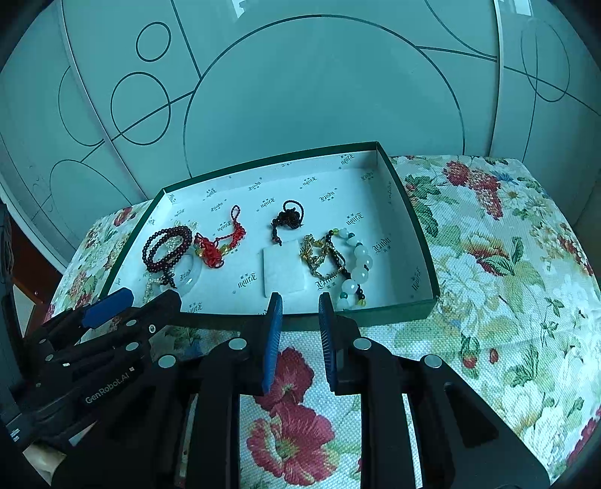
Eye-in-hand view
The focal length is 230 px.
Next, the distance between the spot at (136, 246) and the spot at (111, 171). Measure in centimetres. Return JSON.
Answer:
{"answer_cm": 30.0}
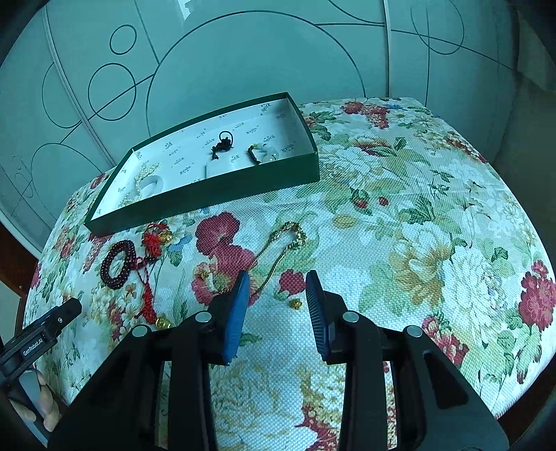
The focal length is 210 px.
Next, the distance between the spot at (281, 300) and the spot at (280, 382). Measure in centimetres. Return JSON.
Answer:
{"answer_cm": 5.8}
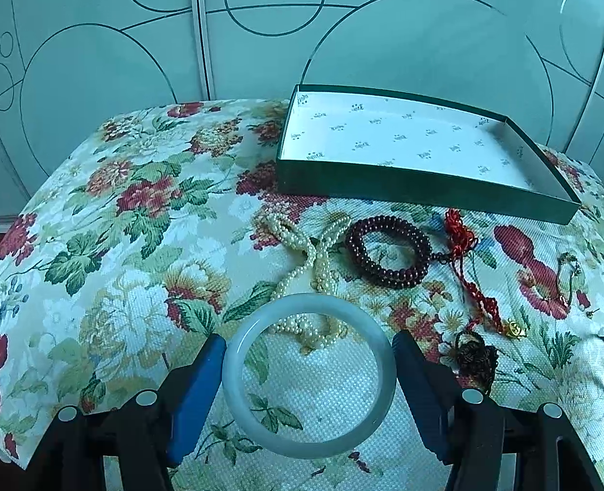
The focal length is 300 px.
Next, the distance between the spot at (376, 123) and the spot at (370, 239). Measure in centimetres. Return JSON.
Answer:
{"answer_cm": 21.2}
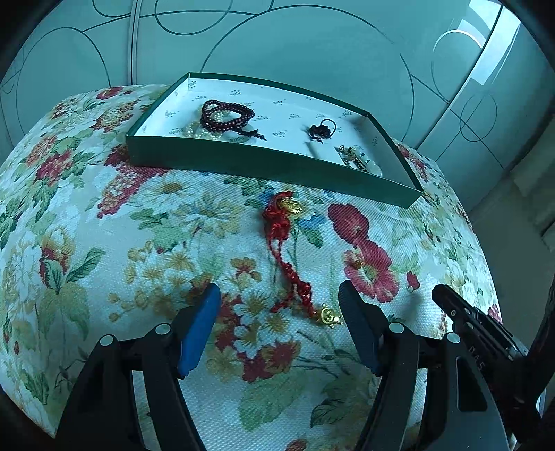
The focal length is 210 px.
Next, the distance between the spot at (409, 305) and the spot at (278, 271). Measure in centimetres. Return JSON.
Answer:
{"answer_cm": 13.1}
